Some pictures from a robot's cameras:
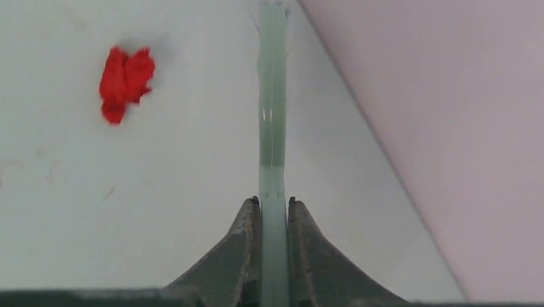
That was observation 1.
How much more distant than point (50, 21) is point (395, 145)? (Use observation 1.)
Looks like 6.7 in.
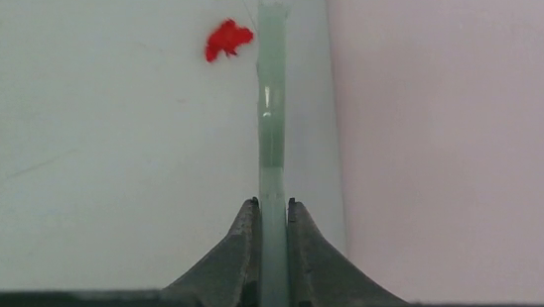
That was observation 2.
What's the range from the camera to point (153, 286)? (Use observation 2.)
Approximately 16.8 in.
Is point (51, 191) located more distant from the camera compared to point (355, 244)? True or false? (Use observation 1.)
False.
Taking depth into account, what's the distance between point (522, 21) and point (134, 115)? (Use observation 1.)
Roughly 10.7 in.
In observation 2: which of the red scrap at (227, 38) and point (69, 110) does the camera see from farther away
The red scrap at (227, 38), I'd say.
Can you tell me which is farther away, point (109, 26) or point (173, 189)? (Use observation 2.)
Looks like point (173, 189).
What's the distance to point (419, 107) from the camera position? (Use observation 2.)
I'd say 19.9 in.
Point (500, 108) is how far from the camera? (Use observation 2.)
17.2 in from the camera.
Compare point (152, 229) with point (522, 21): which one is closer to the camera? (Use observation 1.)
Point (522, 21), I think.
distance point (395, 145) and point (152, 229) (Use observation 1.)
The distance is about 10.3 in.
